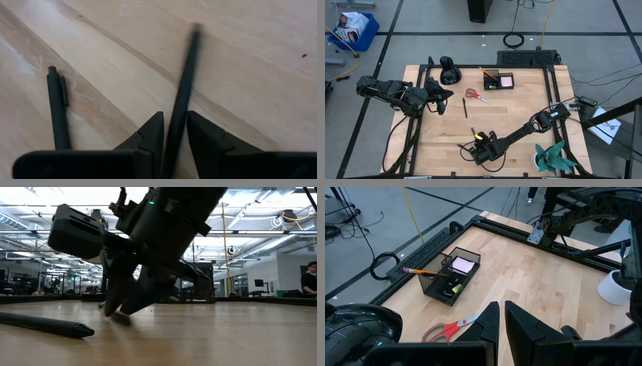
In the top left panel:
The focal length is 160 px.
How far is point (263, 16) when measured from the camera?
0.12 metres

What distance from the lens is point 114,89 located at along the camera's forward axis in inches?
4.98

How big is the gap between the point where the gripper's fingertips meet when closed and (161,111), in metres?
0.01

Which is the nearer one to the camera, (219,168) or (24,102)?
(219,168)

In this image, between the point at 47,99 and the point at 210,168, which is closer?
the point at 210,168

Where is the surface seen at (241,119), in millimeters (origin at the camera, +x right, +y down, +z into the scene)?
(54, 19, 103)

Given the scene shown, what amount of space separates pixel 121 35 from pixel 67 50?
0.05 m

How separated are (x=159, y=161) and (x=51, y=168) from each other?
5.2 cm

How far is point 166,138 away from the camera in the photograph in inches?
4.20

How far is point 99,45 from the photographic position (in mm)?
144

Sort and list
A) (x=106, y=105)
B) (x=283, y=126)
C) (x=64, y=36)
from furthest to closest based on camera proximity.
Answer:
(x=64, y=36) → (x=106, y=105) → (x=283, y=126)

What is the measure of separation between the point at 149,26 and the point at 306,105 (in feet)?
0.42

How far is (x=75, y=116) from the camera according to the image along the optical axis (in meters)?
0.12

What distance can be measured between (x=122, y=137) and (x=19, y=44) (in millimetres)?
151

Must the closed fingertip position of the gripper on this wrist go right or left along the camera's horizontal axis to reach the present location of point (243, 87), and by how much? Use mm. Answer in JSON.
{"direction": "right", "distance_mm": 47}

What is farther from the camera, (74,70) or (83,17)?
(83,17)

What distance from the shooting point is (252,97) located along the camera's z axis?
0.349 ft

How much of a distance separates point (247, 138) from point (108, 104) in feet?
0.33

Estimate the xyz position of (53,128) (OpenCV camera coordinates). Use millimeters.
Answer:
(-81, 29, 121)

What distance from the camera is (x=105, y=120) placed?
11.9 cm

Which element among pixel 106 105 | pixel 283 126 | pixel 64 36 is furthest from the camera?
pixel 64 36

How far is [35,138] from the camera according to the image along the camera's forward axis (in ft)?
0.41

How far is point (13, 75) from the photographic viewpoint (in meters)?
0.15

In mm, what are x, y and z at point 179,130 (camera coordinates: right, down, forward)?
(14, 26, 106)

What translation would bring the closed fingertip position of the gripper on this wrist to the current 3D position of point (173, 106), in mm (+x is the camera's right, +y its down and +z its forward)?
(-1, -7, 5)

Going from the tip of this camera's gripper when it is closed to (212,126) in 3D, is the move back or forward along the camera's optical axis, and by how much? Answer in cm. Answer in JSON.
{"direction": "back", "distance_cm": 2.9}

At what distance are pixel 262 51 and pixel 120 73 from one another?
109 millimetres
